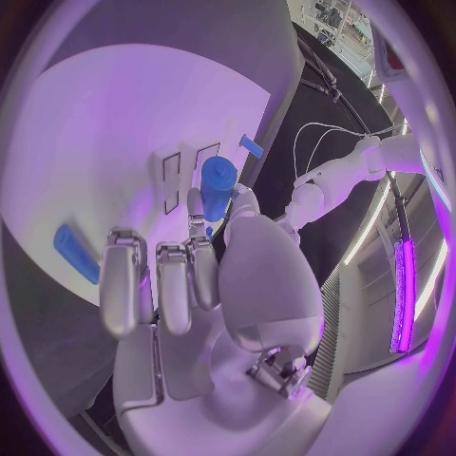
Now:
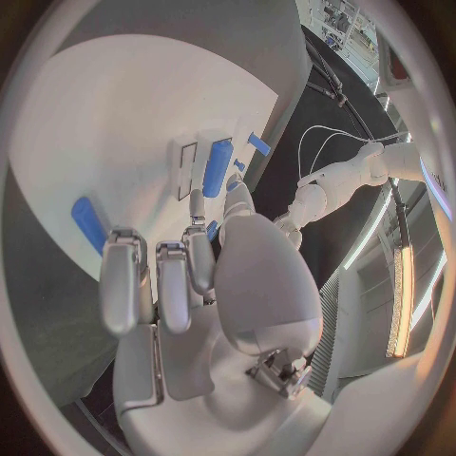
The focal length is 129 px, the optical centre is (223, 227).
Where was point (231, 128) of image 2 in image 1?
[219, 133]
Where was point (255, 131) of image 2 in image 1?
[247, 133]
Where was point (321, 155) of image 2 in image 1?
[317, 153]
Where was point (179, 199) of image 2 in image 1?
[166, 212]
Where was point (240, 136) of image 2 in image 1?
[230, 140]
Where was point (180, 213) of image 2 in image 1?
[168, 226]
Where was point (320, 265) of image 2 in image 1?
[320, 264]
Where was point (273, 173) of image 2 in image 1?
[268, 174]
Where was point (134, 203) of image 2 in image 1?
[118, 223]
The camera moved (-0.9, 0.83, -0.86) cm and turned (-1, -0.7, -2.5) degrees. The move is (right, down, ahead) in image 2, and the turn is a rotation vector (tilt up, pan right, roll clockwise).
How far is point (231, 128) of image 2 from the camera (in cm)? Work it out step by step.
In image 1: (219, 133)
Lens distortion: too large to triangulate
Depth ≈ 15.9 cm
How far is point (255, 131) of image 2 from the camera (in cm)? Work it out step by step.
In image 1: (247, 133)
Lens distortion: too large to triangulate
Depth ≈ 23.5 cm
